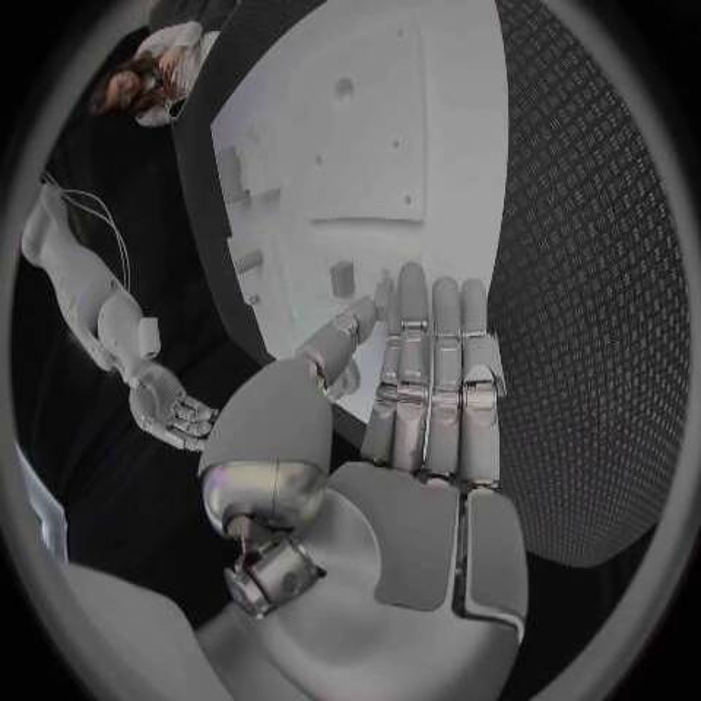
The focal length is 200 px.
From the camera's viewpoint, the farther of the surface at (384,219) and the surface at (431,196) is the surface at (384,219).
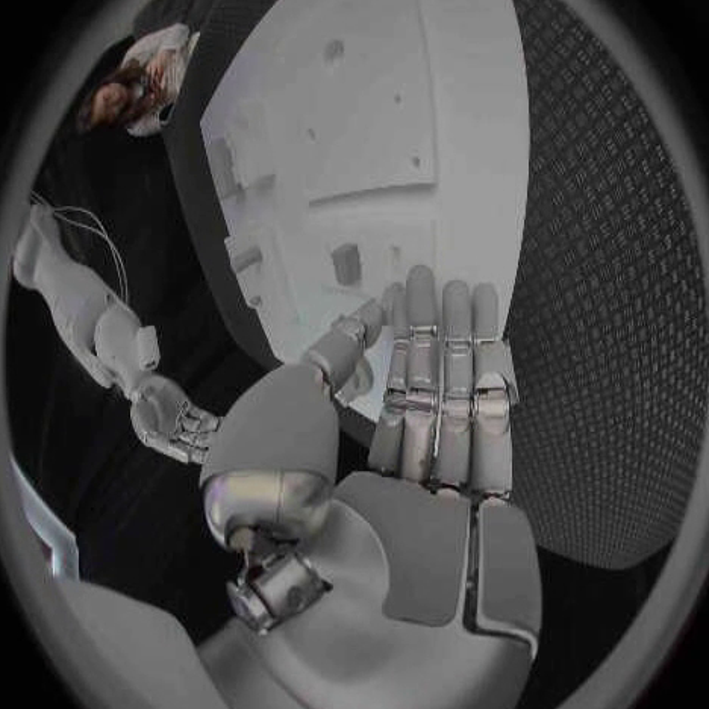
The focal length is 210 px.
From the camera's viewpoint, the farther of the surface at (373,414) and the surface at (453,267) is the surface at (373,414).
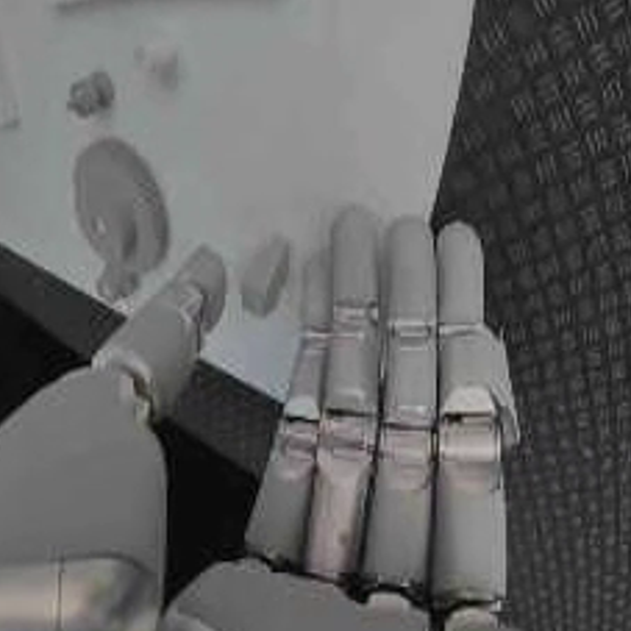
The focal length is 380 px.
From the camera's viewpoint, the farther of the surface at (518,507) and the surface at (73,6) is the surface at (518,507).
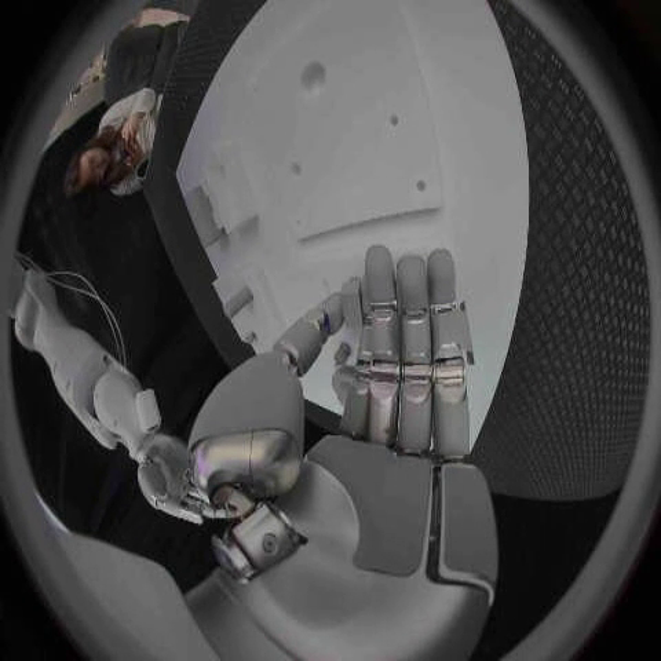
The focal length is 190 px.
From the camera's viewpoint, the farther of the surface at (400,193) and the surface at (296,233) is the surface at (296,233).
